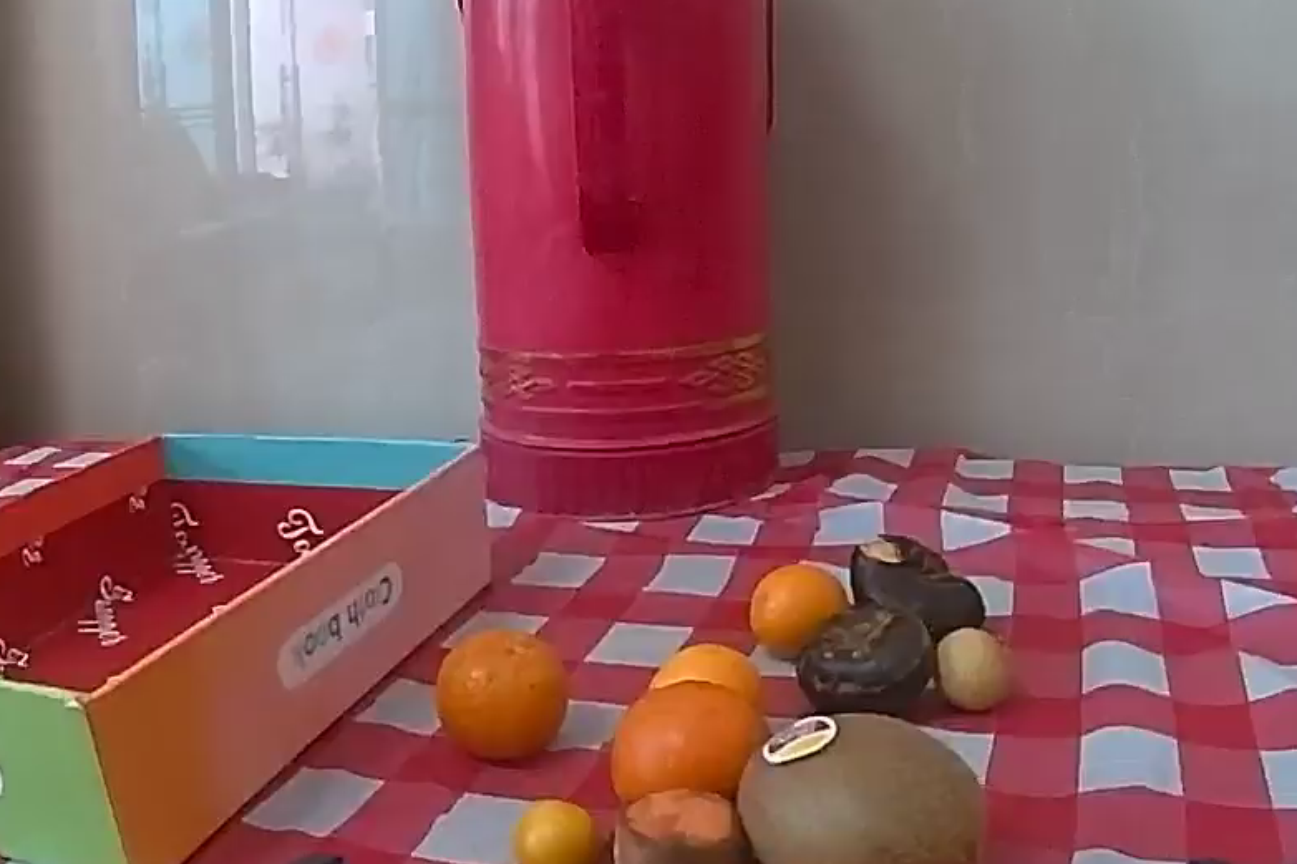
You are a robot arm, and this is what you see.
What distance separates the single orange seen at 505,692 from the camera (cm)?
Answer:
33.4
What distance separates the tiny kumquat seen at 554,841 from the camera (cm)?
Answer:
28.1
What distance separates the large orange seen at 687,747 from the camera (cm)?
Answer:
29.0
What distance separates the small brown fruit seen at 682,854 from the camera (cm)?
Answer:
26.4
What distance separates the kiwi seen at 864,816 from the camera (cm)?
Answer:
25.9
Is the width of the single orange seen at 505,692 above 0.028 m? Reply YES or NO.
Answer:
YES.
